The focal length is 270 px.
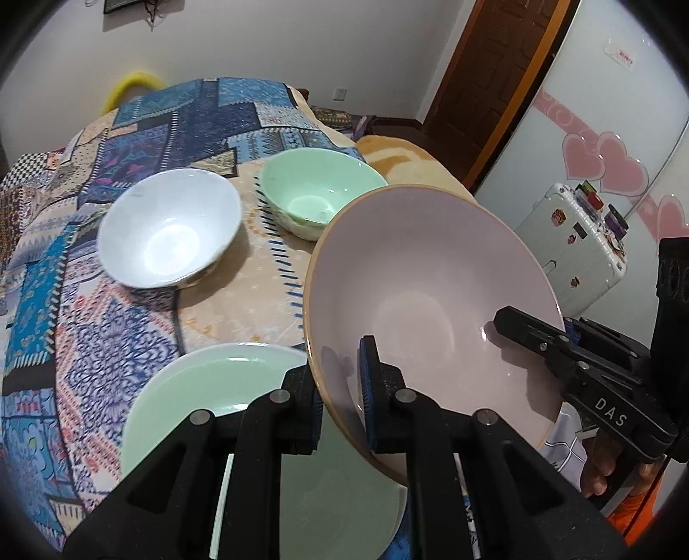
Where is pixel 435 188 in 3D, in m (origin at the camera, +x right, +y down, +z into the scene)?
(0.053, -0.053, 0.143)

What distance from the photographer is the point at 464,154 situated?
5.691 ft

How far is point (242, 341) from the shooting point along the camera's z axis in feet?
0.620

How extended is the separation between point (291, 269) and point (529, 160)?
47.50 inches

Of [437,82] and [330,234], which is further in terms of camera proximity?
[437,82]

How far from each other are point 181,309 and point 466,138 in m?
2.120

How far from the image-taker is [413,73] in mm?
1550

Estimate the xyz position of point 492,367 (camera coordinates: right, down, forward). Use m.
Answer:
(0.095, 0.058, 0.145)

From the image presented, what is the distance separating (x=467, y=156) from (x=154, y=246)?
2.082 meters

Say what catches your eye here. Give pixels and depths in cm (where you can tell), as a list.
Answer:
- pink bowl (431,302): 16.4 cm
- green plate (185,388): 14.4 cm
- blanket (86,328)
- white suitcase (577,254)
- white bowl (170,226): 23.5 cm

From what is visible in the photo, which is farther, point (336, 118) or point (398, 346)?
point (336, 118)

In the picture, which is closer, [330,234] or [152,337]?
[330,234]

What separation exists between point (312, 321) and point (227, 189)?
0.646ft

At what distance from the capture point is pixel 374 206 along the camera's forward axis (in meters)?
0.130

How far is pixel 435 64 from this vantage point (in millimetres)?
1524

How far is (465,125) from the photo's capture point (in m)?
1.623

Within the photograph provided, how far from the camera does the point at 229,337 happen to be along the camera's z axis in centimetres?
18.8

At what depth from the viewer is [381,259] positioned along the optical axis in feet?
0.480
